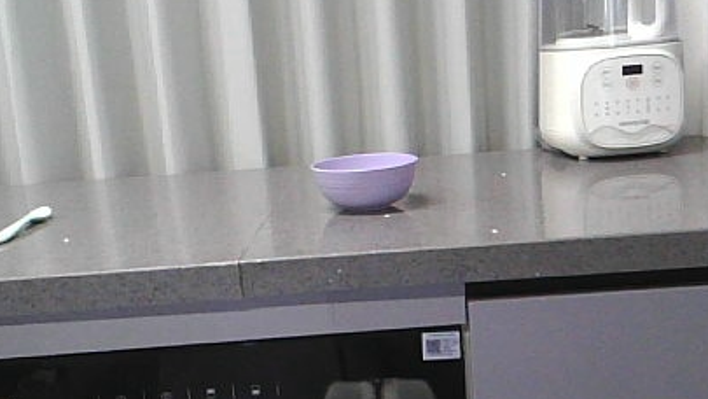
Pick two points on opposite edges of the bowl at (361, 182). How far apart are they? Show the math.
Real span ~ 11.4 cm
Edge pixels: (317, 182), (411, 182)
Span in the image = 411 - 317 = 94 px
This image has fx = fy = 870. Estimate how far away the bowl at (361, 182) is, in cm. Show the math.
Distance = focal length * real span / span in the image = 870 * 11.4 / 94 = 105.5 cm
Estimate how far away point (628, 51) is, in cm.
125.3
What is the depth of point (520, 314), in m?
0.892
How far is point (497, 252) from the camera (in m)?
0.869
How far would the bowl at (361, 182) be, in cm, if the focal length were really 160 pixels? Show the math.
Distance = focal length * real span / span in the image = 160 * 11.4 / 94 = 19.4 cm
